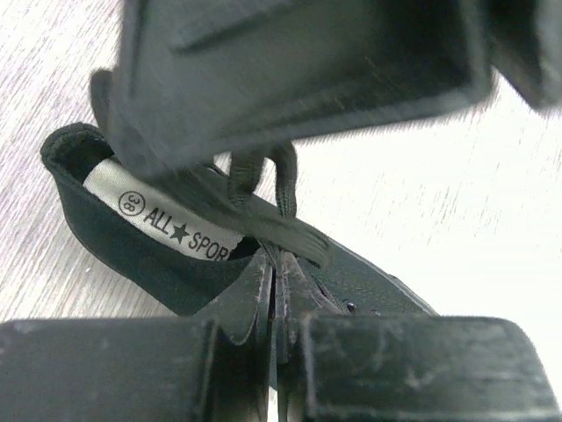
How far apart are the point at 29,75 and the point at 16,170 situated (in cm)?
5.5

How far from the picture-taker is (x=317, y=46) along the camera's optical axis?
0.216 feet

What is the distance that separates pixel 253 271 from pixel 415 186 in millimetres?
169

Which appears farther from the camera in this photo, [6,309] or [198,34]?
[6,309]

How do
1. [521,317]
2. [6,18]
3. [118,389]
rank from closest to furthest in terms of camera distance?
[118,389], [6,18], [521,317]

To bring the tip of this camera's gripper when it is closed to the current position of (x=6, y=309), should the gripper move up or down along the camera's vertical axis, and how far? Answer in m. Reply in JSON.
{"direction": "down", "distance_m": 0.032}

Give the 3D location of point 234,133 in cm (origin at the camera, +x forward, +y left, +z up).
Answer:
(8.0, 1.0, 1.6)

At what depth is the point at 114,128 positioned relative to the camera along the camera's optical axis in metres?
0.09

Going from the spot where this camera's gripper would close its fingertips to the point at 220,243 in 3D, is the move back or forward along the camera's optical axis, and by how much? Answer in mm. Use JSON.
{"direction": "forward", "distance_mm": 45}

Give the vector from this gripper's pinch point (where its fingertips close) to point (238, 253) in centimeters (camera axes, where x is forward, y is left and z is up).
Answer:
(4.5, 1.8, -0.3)

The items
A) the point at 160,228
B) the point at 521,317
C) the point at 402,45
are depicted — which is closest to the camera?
the point at 402,45

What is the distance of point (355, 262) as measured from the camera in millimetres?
205

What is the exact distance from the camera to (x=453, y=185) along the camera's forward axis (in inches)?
10.20

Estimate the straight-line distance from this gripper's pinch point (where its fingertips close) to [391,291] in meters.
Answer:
0.09

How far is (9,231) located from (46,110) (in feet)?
0.23

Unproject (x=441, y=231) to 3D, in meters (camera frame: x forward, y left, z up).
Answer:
(0.251, -0.106, -0.014)

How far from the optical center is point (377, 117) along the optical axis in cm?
6.3

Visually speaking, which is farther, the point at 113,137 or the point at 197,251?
the point at 197,251

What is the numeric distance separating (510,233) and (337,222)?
0.419 ft

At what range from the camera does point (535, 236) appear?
0.27m

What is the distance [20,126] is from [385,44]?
21.5 centimetres

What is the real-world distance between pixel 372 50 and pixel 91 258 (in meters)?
0.19

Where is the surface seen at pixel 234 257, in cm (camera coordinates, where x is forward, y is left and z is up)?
(19.4, 2.4, -2.4)

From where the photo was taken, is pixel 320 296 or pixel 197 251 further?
pixel 197 251

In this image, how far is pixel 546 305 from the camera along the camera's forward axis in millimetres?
261

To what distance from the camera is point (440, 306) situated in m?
0.24

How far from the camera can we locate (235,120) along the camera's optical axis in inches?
3.07
